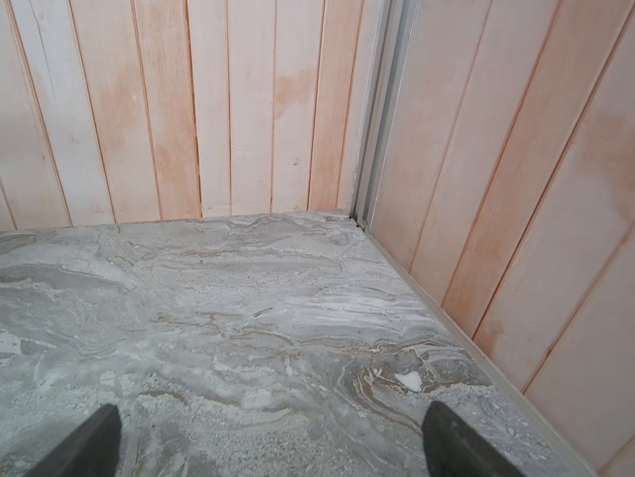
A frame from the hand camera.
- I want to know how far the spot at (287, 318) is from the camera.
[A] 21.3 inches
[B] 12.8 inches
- B
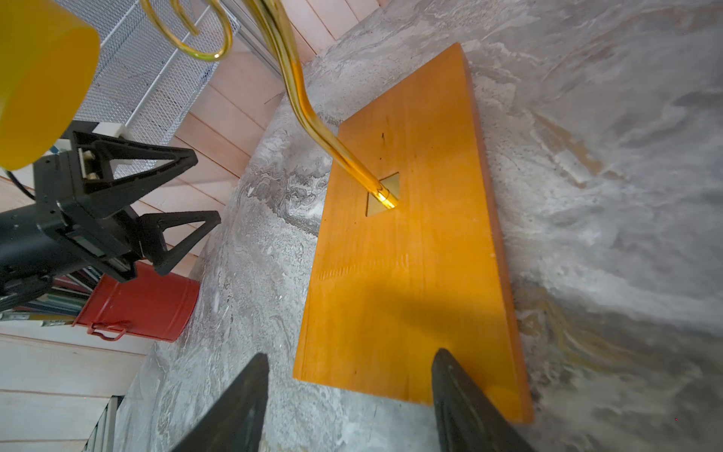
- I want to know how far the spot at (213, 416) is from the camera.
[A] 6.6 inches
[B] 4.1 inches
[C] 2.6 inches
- C
